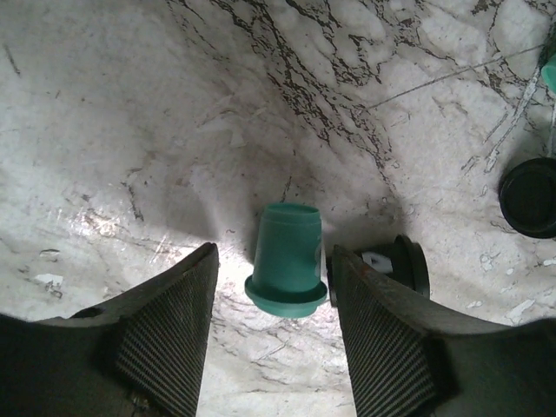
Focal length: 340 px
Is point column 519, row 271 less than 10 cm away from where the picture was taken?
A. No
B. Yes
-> A
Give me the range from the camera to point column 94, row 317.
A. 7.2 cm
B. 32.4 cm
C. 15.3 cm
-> A
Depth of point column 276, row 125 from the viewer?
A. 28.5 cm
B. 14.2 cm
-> B
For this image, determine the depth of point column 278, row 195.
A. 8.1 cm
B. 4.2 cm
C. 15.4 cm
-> C
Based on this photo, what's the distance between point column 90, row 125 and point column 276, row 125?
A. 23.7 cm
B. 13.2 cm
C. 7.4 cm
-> C
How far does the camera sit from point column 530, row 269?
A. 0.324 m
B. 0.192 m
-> B
